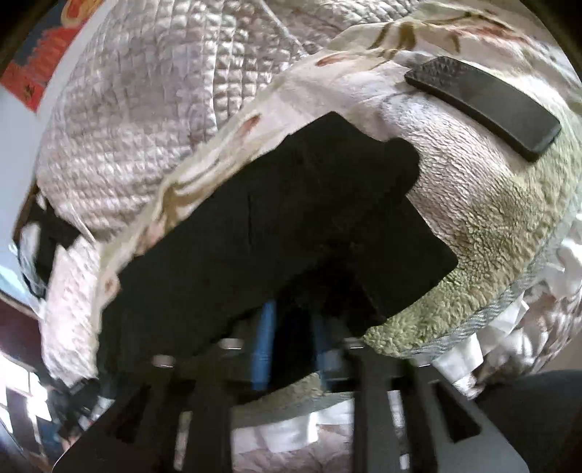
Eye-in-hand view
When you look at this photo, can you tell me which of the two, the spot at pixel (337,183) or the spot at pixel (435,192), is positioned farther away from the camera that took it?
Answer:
The spot at pixel (337,183)
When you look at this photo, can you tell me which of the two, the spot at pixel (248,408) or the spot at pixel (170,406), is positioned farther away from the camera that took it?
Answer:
The spot at pixel (248,408)
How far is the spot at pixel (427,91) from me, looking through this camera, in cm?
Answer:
14.4 centimeters
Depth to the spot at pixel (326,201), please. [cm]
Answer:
14.5 centimeters
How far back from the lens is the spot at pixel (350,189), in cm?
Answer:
14.0 centimeters
